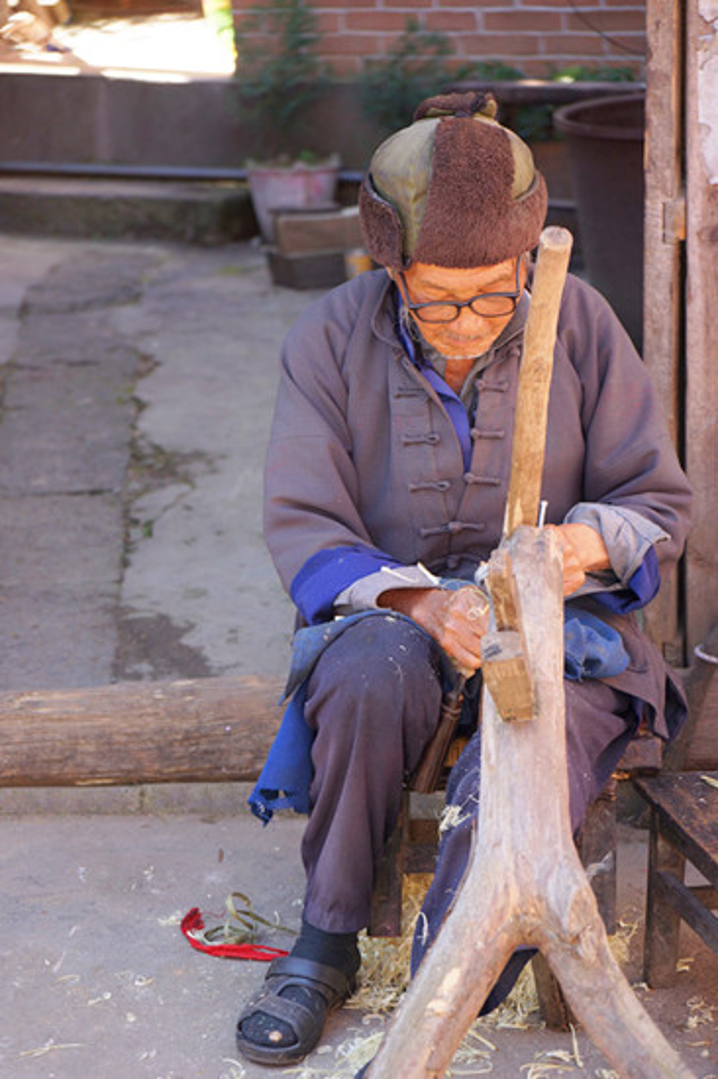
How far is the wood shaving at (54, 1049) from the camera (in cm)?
382.9
